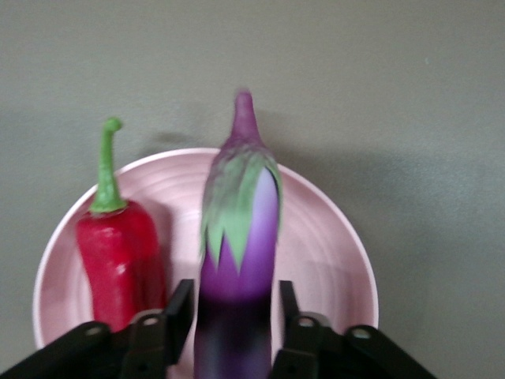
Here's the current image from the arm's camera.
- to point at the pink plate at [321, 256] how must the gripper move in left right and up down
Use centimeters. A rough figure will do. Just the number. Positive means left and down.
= [-5, -2]
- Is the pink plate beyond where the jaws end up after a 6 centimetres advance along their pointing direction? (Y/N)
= N.
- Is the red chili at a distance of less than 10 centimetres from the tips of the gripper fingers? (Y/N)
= Y.
